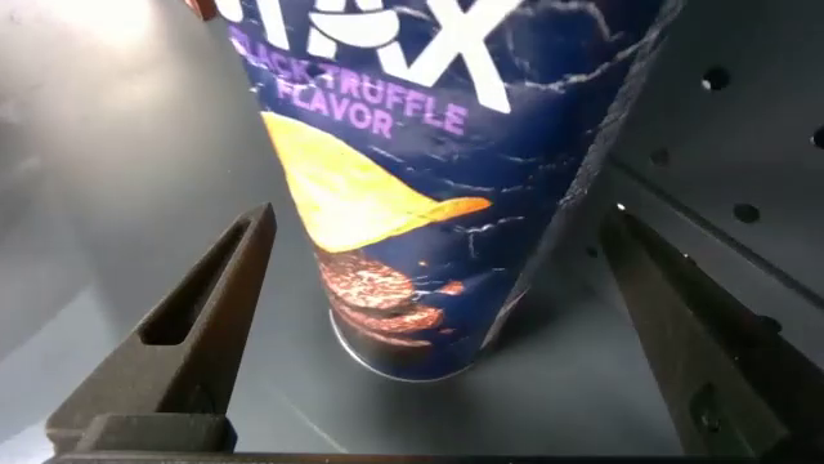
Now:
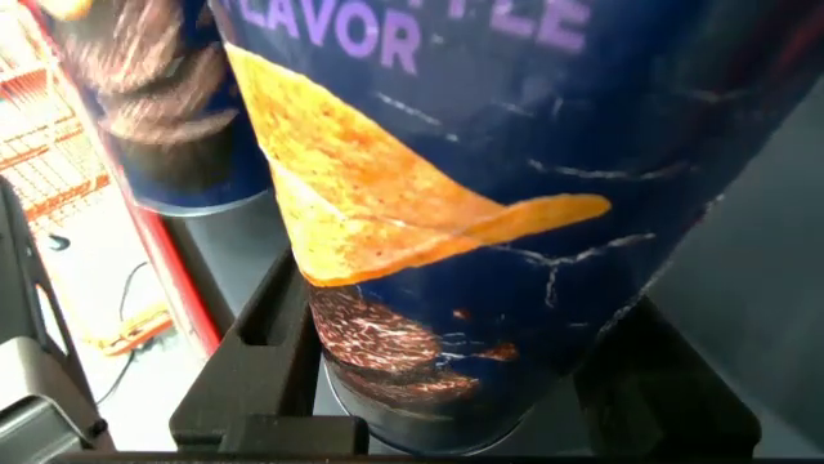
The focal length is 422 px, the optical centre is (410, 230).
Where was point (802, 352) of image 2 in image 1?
out of view
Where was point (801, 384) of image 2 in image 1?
out of view
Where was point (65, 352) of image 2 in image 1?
out of view
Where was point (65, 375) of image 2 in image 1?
out of view
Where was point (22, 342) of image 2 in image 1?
out of view
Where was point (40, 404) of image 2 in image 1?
out of view
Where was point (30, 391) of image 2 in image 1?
out of view
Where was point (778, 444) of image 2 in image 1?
out of view
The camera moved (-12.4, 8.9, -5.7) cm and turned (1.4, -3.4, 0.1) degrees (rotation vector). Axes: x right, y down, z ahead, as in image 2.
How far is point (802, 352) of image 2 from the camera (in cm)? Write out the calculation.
In image 1: out of view, so can't triangulate
Estimated depth: about 16.7 cm
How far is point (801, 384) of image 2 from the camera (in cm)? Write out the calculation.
In image 1: out of view, so can't triangulate
Estimated depth: about 16.0 cm
